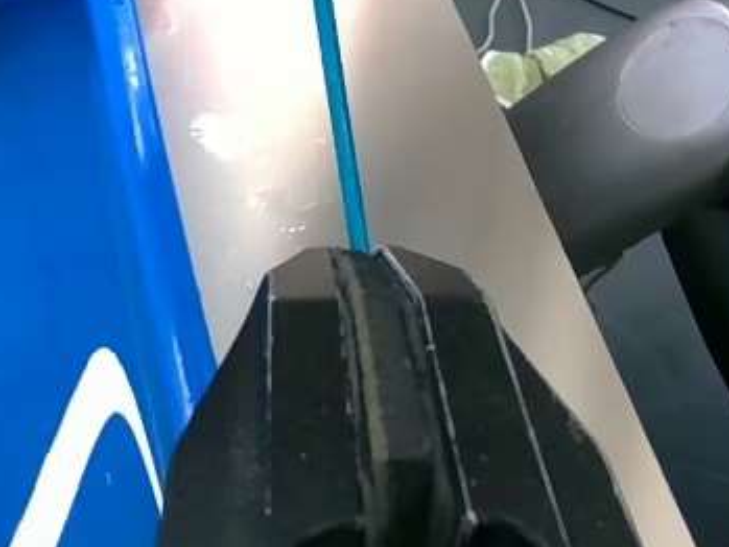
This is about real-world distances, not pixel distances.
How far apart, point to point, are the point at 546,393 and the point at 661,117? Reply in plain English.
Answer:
Looks like 367 mm.
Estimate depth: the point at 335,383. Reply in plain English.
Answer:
64 mm or so.
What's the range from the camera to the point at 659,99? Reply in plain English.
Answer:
Somewhere near 402 mm.
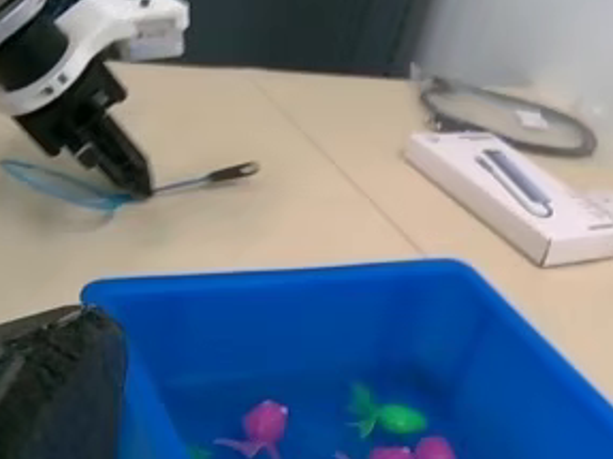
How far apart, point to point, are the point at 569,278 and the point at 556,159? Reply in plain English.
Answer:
Looks like 283 mm.
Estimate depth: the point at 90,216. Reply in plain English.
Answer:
551 mm or so.
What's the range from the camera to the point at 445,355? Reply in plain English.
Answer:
Somewhere near 424 mm.
